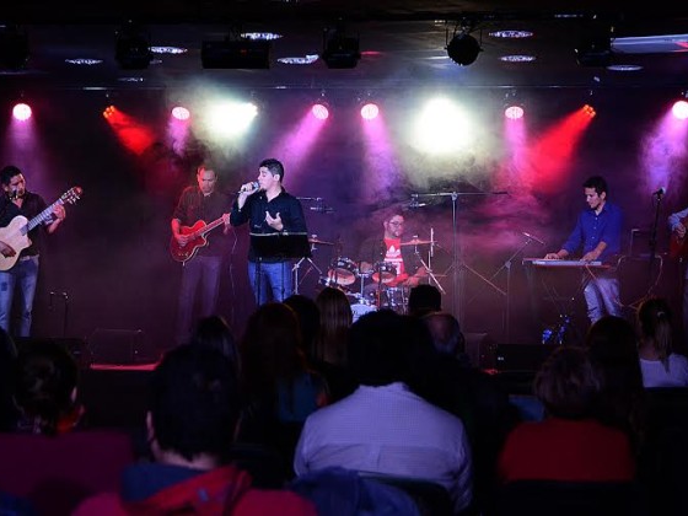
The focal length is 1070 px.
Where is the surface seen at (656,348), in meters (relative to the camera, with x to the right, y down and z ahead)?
(1.91, 0.55, 6.53)

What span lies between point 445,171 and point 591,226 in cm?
256

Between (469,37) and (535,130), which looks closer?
(469,37)

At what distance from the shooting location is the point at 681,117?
1430 centimetres

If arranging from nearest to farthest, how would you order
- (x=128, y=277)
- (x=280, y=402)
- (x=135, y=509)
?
1. (x=135, y=509)
2. (x=280, y=402)
3. (x=128, y=277)

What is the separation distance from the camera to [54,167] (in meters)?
15.2

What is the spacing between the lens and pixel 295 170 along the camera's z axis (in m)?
15.2

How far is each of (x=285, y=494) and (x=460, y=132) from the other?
12630 millimetres

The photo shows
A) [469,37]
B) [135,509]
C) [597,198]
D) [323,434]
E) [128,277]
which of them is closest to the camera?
[135,509]

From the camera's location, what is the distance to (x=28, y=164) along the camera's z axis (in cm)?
1516

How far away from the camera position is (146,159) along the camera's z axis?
1517cm

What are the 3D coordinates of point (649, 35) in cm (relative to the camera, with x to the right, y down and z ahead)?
(332, -243, 1163)

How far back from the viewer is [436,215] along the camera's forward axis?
1480cm

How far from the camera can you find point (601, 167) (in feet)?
47.8

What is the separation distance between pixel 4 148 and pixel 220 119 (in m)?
3.06

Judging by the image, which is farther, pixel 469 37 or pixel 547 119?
pixel 547 119

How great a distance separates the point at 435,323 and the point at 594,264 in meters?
6.62

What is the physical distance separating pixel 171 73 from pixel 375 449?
11.1m

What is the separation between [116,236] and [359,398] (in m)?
11.7

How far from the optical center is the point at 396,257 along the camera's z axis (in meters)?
14.1

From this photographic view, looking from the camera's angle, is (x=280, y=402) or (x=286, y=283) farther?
(x=286, y=283)

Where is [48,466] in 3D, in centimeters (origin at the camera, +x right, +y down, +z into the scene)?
(-97, 68, 351)

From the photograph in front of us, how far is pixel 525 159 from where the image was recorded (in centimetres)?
1472
